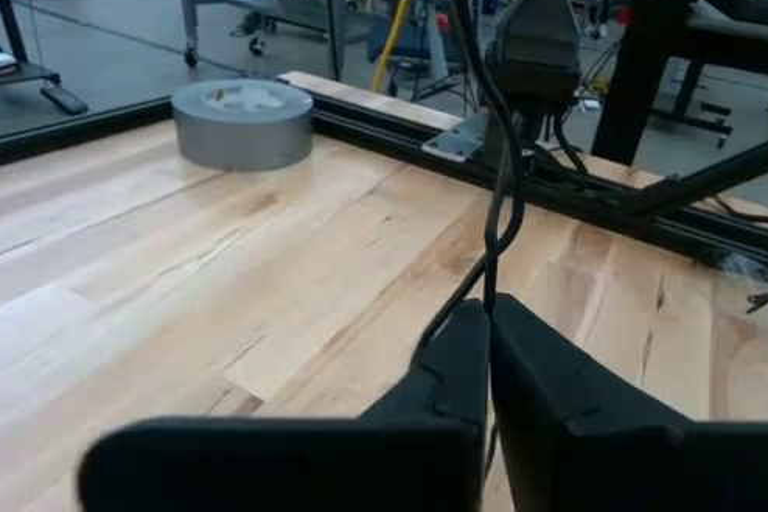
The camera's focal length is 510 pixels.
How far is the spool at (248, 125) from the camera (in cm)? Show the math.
Actual size ≈ 12.5 cm
Edge pixels: (176, 125), (311, 125)
Apparent size = 311 − 176 = 135 px
Distance from the camera = focal length × actual size ÷ apparent size = 510 × 12.5 ÷ 135 = 47.2 cm
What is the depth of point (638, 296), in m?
0.394
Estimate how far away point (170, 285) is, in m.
0.333
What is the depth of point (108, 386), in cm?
26.2
